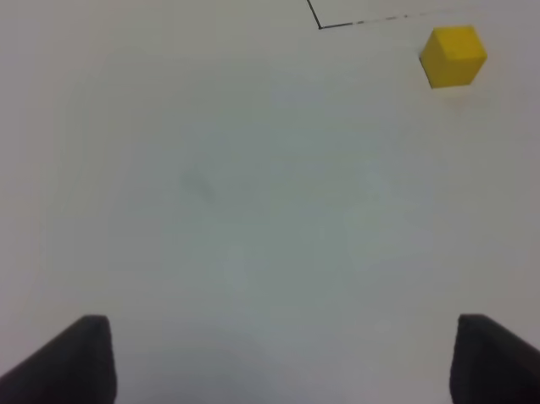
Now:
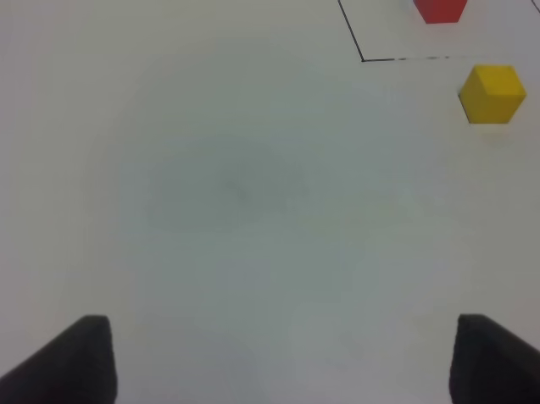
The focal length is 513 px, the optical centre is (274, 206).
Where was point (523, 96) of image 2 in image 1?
[484, 57]
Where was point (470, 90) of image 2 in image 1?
[431, 54]
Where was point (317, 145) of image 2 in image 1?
[281, 128]
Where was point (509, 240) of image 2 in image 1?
[476, 211]
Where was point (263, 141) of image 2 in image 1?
[225, 130]
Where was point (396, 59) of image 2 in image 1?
[354, 23]
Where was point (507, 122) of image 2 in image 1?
[470, 83]
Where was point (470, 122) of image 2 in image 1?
[432, 86]
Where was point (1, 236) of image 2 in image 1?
out of view
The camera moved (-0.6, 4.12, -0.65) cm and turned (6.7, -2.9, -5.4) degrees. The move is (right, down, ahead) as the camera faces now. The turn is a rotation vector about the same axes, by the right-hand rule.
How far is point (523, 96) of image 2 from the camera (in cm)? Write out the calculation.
In image 1: (484, 57)
Lens distortion: small
Corrected for the turn = (484, 57) rotated by (-6.7, 2.9, 5.4) degrees = (520, 139)
Parallax in y = 139 − 96 = 43 px
Pixels from centre = 139 − 206 = -67 px
Depth = (focal length × move down − pixels from centre × move ahead) / parallax = (513 × 4.12 − (-67) × (-0.65)) / 43 = (2113.56 − 43.55) / 43 = 2070.01 / 43 = 48.1 cm
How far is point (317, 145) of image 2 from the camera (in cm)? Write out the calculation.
In image 1: (281, 128)
Lens distortion: small
Corrected for the turn = (281, 128) rotated by (-6.7, 2.9, 5.4) degrees = (311, 191)
Parallax in y = 191 − 145 = 46 px
Pixels from centre = 191 − 206 = -15 px
Depth = (focal length × move down − pixels from centre × move ahead) / parallax = (513 × 4.12 − (-15) × (-0.65)) / 46 = (2113.56 − 9.75) / 46 = 2103.81 / 46 = 45.7 cm
